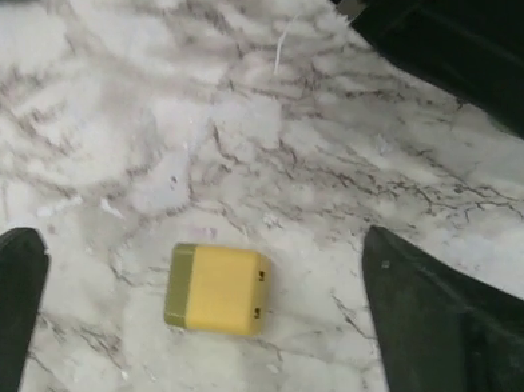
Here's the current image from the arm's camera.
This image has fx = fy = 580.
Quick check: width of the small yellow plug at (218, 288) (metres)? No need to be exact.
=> 0.05 m
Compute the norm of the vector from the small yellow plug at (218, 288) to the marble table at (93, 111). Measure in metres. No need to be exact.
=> 0.15 m
